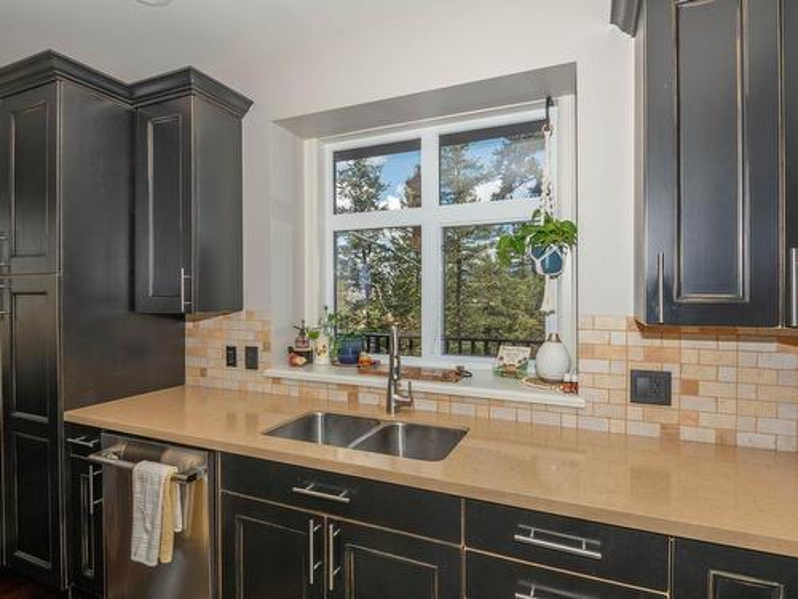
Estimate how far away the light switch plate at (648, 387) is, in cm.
156.9
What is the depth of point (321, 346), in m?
2.35
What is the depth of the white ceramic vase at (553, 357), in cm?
180.0
